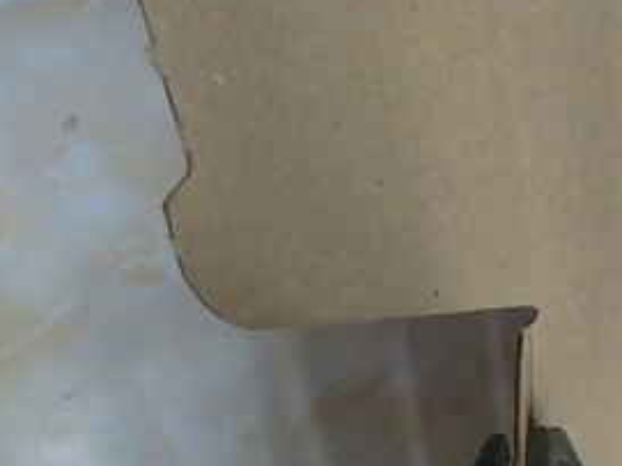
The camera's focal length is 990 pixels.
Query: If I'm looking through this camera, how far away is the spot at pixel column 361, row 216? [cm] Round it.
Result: Approximately 20 centimetres.
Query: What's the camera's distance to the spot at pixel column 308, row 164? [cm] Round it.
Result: I'd say 20 centimetres.
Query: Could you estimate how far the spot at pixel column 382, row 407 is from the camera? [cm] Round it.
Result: It's roughly 21 centimetres from the lens.
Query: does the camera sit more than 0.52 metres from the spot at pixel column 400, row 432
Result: No
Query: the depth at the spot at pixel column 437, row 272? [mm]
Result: 207 millimetres, roughly.
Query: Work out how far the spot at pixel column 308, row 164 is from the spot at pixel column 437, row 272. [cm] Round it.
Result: Approximately 3 centimetres.
